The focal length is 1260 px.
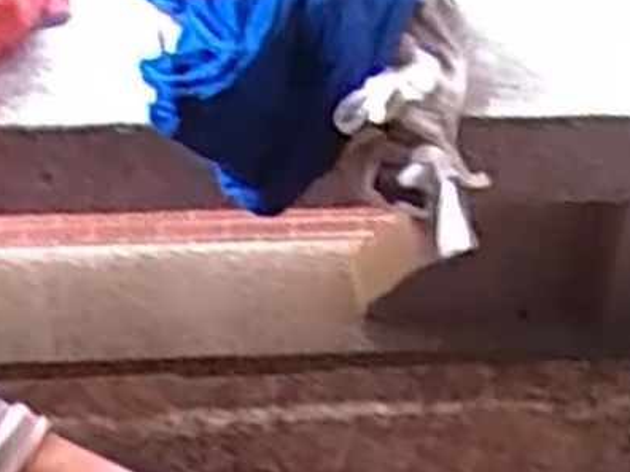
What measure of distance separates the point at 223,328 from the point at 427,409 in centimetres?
16.3

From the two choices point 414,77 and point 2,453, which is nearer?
point 2,453

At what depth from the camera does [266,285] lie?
823 mm

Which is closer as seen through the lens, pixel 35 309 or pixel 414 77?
pixel 414 77

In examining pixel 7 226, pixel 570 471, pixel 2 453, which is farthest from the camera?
pixel 570 471

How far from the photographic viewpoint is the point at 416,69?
63.3 cm

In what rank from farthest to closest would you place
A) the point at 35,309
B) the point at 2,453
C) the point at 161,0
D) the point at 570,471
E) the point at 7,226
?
the point at 35,309 → the point at 570,471 → the point at 7,226 → the point at 161,0 → the point at 2,453

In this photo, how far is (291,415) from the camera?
70.0 cm

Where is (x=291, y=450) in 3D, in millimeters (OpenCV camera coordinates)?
(-13, 123, 720)

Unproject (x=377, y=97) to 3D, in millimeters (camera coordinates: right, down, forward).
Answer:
(29, -64, 584)

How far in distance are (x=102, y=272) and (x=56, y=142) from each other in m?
0.208

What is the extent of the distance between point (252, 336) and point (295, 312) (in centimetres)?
3.1

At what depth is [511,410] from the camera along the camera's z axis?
2.345ft

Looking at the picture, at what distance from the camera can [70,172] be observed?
0.646 metres

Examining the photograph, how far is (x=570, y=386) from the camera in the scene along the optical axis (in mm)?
709

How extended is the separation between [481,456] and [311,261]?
172 millimetres

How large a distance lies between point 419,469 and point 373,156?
0.223 metres

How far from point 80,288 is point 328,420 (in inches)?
8.48

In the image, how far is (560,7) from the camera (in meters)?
0.884

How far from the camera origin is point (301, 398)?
27.92 inches

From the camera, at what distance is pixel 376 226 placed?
780mm

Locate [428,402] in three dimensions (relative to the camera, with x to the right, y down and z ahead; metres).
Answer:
(0.063, 0.093, 0.705)

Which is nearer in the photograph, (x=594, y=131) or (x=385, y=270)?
(x=594, y=131)
